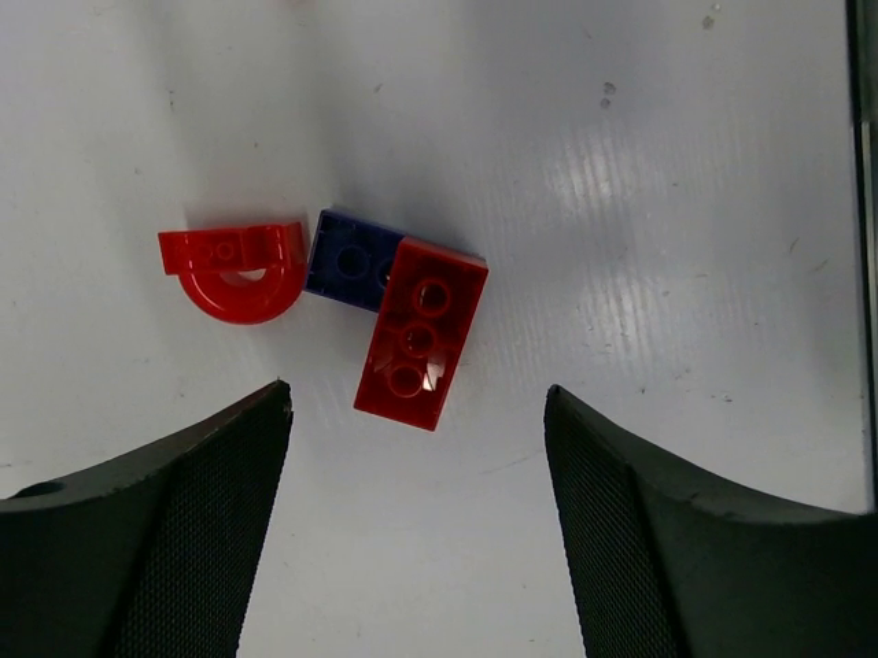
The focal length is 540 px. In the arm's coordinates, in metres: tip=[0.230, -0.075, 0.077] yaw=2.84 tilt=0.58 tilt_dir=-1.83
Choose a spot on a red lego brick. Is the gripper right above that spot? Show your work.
Red lego brick: pixel (434, 288)
Where the gripper would land: (425, 347)
Gap right in the image ≈ 0.003 m
Gap up in the image ≈ 0.021 m
Image right, in the arm's axes = (cos(yaw), sin(yaw)) = (cos(2.84), sin(2.84)) = (-0.955, 0.297)
Image up, in the arm's axes = (-sin(yaw), cos(yaw)) = (-0.297, -0.955)
Move = gap right × image right + gap up × image up = 0.003 × (-0.955, 0.297) + 0.021 × (-0.297, -0.955) = (-0.009, -0.019) m
Target = tip + move = (0.230, -0.075) + (-0.009, -0.019) = (0.221, -0.094) m
Length of the move = √((-0.009)² + (-0.019)²) = 0.021 m
Lined up (within 0.02 m)? 0.021 ≥ 0.02, so no
